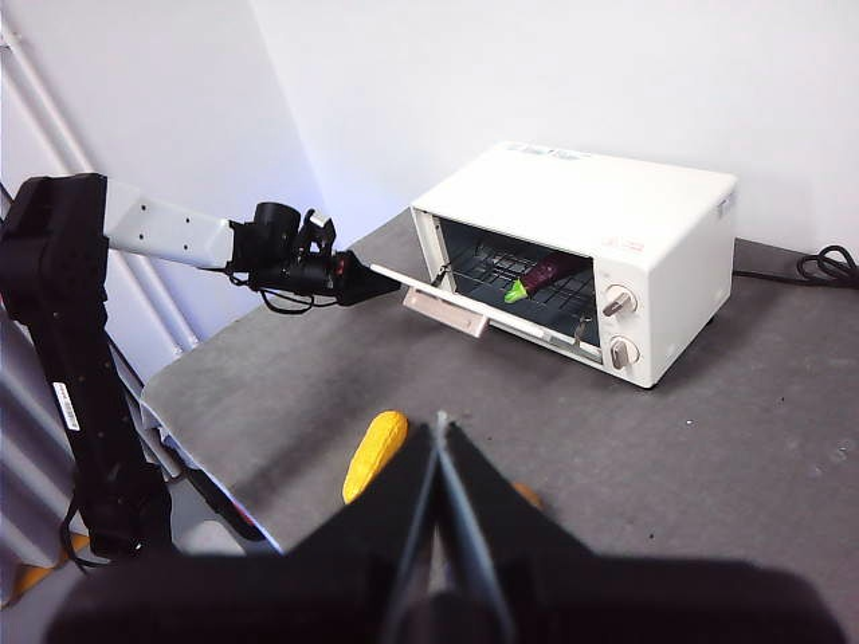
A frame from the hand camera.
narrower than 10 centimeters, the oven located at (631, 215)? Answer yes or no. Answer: no
